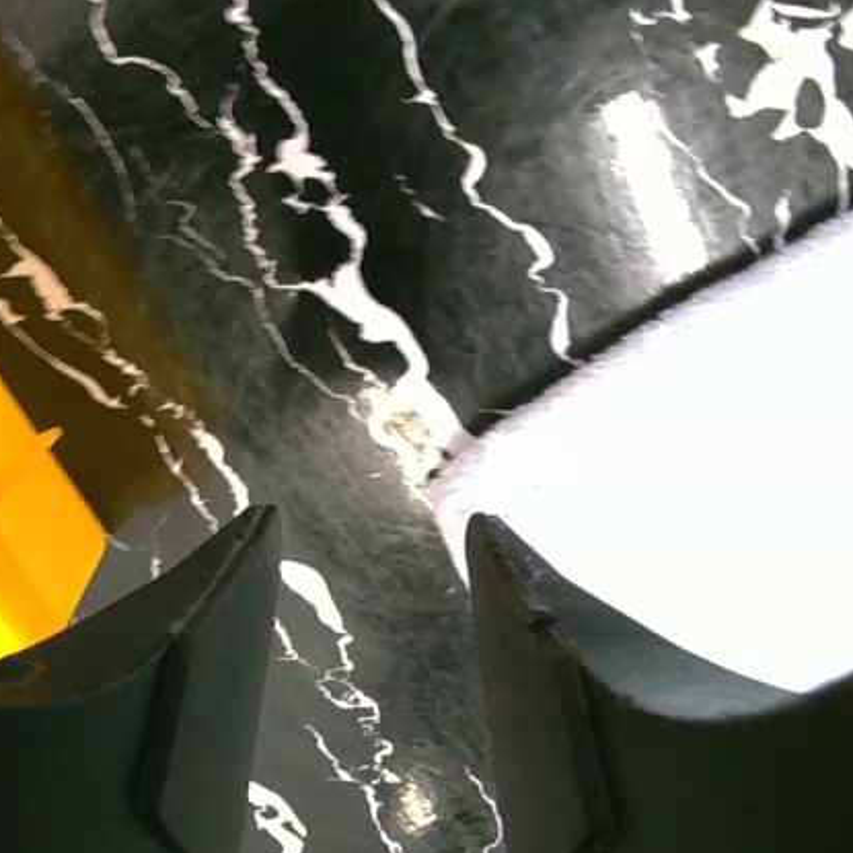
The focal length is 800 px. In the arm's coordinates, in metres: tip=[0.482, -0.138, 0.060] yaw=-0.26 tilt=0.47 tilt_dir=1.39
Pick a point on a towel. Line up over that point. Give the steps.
Towel: pixel (788, 475)
Going straight down, the gripper lands at: (383, 432)
Gap right in the image ≈ 0.097 m
Gap up in the image ≈ -0.007 m
Image right, in the arm's axes = (cos(yaw), sin(yaw)) = (cos(-0.26), sin(-0.26)) = (0.966, -0.257)
Image up, in the arm's axes = (-sin(yaw), cos(yaw)) = (0.257, 0.966)
Move = gap right × image right + gap up × image up = 0.097 × (0.966, -0.257) + (-0.007) × (0.257, 0.966) = (0.092, -0.032) m
Target = tip + move = (0.482, -0.138) + (0.092, -0.032) = (0.574, -0.170) m
Distance to move = √(0.092² + (-0.032)²) = 0.097 m
Lined up before the move (within 0.02 m)? 0.097 ≥ 0.02, so no
